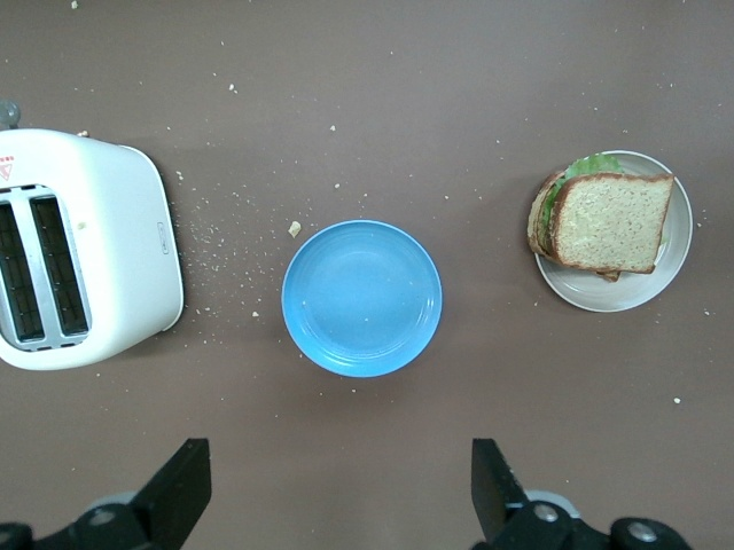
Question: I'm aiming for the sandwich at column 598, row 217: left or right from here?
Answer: right

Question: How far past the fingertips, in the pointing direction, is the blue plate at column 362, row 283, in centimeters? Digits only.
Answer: 40

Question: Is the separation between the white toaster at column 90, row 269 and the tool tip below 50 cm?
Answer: yes

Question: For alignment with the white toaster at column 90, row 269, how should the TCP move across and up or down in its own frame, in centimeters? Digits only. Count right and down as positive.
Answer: [-24, -5]

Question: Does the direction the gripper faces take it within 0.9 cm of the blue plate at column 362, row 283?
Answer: no

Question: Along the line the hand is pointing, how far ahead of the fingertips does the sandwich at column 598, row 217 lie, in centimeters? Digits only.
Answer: 32

